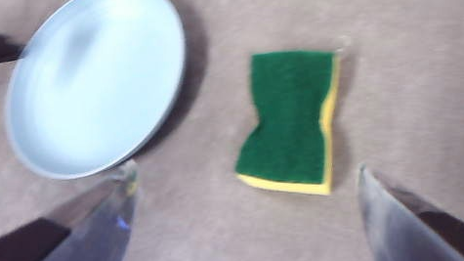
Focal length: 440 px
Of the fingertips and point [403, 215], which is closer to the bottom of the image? point [403, 215]
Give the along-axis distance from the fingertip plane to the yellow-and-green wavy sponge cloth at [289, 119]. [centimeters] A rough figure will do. approximately 17 cm
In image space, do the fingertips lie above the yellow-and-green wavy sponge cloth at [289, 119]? no
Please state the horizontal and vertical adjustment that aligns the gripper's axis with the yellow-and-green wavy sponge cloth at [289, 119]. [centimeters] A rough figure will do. 3 cm right, then 6 cm down
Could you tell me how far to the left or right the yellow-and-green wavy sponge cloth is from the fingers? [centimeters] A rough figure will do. 3 cm right
